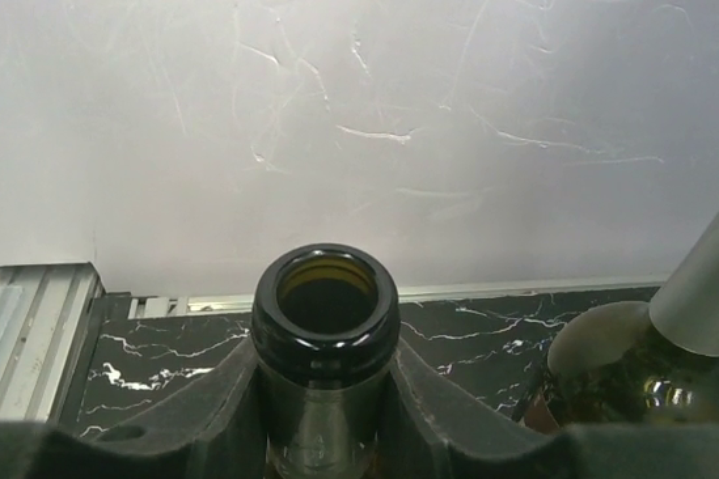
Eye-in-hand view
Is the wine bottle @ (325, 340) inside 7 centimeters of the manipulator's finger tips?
Yes
